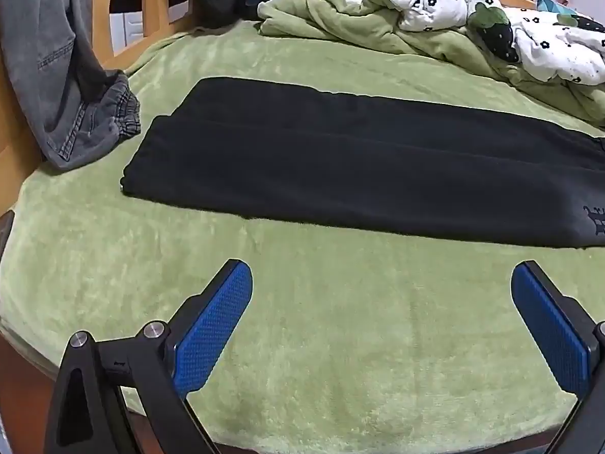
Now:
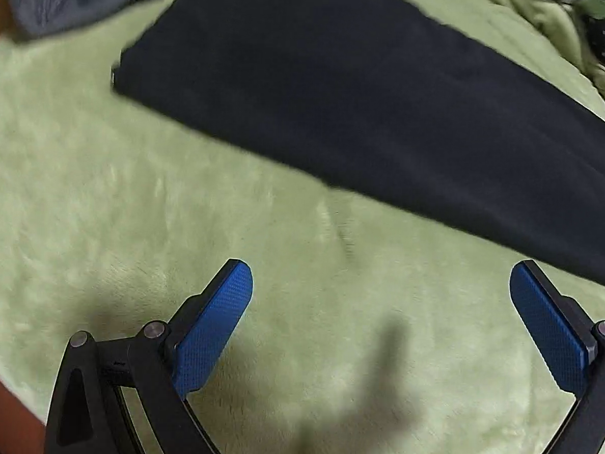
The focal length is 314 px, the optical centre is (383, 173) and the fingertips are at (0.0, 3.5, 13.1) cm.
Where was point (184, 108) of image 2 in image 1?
[164, 195]
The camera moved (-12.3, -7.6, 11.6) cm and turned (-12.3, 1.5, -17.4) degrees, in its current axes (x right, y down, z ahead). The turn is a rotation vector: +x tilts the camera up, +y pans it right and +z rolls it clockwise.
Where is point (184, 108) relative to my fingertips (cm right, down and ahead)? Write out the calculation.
In image 1: (164, 195)
Lens distortion: too large to triangulate
Depth ~ 17.2 cm
Right of the camera ~ -13.0 cm
Down from the camera ~ -4.2 cm
From the fingertips = (right, down, depth) - fingertips = (-13.0, -4.2, 17.2) - (0.0, 3.5, 13.1) = (-13.0, -7.7, 4.1) cm
Between the fingers? no
